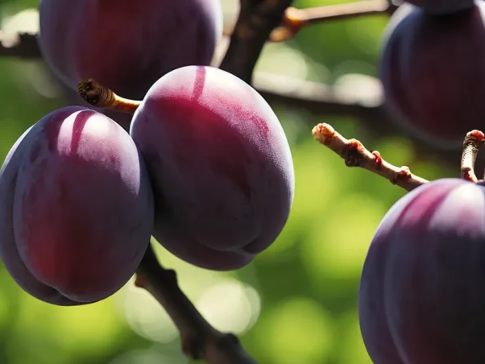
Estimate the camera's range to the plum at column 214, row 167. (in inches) 12 inches
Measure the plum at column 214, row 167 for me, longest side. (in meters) 0.05 meters
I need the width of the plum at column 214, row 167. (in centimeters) 4 centimeters
